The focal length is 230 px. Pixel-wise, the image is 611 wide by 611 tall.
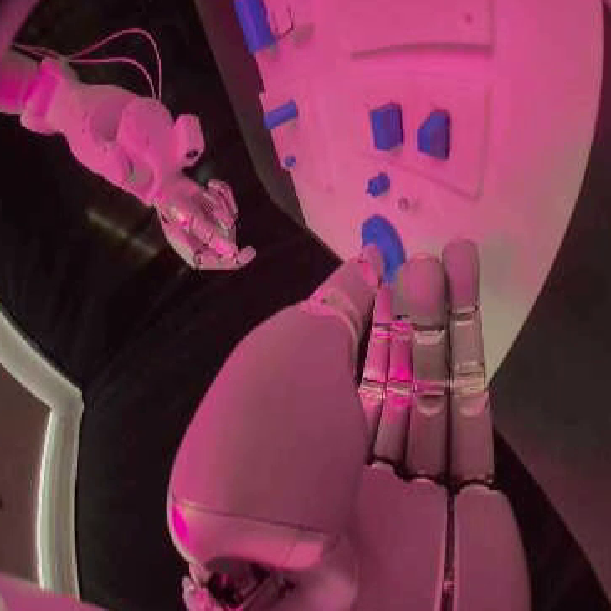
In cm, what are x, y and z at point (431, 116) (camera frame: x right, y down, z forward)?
(6.4, -8.2, 9.4)

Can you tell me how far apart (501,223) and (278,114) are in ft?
0.725

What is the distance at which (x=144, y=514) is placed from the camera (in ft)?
1.914

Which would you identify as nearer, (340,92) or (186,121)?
(340,92)

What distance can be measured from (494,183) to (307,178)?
26.4 cm

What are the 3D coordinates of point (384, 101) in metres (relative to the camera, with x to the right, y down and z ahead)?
(0.050, -0.111, 0.124)

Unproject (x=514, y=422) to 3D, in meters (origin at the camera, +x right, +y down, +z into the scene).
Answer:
(0.194, 0.084, 0.141)

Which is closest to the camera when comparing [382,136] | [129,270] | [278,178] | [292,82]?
[382,136]

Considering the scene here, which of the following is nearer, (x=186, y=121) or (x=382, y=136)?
(x=382, y=136)

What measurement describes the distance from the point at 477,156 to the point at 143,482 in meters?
1.126

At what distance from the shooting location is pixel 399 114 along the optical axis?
0.379 ft

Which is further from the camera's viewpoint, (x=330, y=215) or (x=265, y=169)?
(x=265, y=169)

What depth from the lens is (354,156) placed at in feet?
0.627

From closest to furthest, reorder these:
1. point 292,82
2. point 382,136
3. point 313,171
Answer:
point 382,136, point 292,82, point 313,171

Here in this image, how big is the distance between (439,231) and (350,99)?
4.25 inches

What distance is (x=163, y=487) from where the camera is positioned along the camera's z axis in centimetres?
63.1

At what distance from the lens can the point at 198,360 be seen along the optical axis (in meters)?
0.923

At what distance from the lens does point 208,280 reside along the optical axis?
1.268m

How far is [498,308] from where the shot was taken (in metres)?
0.121

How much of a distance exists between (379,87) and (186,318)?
1.231 metres

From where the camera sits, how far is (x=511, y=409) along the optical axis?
140 mm

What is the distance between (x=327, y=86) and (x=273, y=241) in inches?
42.55

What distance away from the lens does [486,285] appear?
0.406 ft
